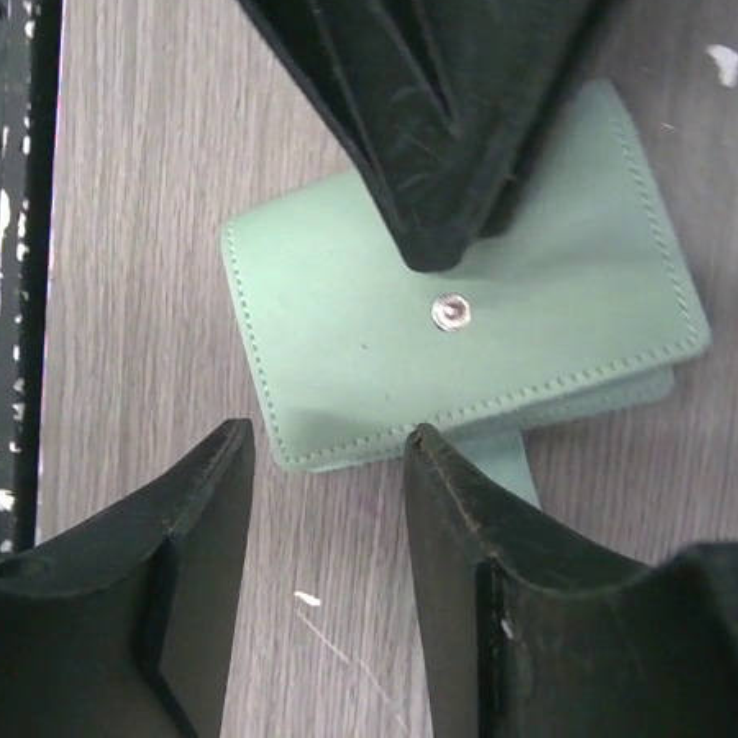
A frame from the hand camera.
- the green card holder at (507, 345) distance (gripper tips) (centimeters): 4.9
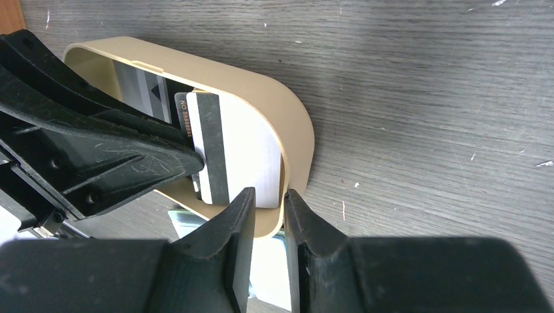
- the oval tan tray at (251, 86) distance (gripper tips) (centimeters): 5.7
